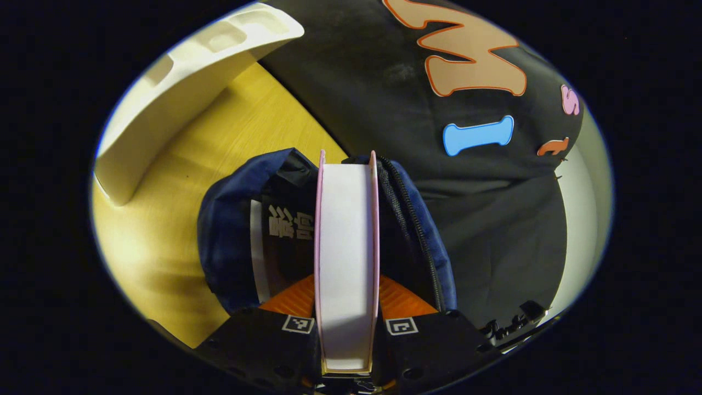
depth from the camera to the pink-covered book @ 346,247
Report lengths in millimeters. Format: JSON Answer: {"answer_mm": 103}
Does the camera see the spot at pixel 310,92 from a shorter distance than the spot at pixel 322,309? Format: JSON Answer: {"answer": false}
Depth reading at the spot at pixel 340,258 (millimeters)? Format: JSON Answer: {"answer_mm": 100}
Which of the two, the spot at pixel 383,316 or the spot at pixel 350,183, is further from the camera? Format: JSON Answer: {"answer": "spot at pixel 350,183"}
